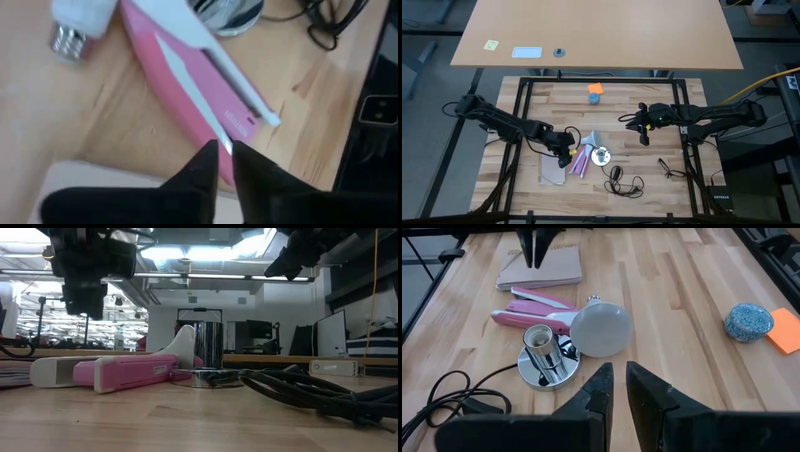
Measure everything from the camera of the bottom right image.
1. How far does the arm still need to advance before the fingertips are even with the orange note near column 785, row 329 (mm)? Say it as you would aloud.
two hundred twenty-five millimetres
2. How far left or right of the fingertips is the orange note near column 785, row 329 (mm)? Say it as you would aloud.
two hundred ninety-eight millimetres to the right
